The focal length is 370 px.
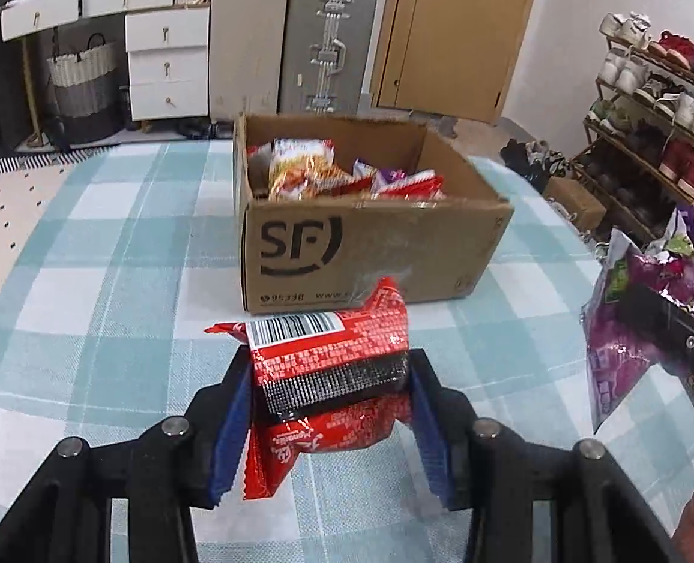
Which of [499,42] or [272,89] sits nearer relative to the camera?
[272,89]

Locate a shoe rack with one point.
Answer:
[667, 112]

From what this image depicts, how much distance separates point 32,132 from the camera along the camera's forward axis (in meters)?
1.650

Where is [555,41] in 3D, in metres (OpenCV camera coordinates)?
(1.752, -1.933, 2.199)

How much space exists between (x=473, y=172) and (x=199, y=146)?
17.60 inches

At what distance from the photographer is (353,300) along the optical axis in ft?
1.126

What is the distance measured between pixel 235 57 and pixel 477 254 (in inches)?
70.40

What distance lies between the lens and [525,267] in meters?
0.465

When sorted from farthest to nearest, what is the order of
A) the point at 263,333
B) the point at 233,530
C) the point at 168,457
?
the point at 233,530
the point at 263,333
the point at 168,457

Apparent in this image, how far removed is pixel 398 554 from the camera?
0.205 m

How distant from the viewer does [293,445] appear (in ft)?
0.343

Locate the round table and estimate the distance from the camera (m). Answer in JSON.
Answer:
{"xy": [102, 304], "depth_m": 0.307}

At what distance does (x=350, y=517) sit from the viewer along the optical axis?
222mm

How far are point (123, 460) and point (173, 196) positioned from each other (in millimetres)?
455

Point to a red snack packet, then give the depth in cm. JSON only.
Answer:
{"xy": [328, 364], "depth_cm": 10.8}

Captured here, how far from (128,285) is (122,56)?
205.1 cm

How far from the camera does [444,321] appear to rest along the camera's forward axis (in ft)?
1.221

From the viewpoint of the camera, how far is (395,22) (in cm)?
230.0

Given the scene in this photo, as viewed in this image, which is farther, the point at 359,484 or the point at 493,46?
the point at 493,46

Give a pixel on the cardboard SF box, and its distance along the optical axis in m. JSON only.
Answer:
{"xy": [373, 250], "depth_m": 0.302}

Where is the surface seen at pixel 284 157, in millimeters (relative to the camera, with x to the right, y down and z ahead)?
(-56, -111, 316)
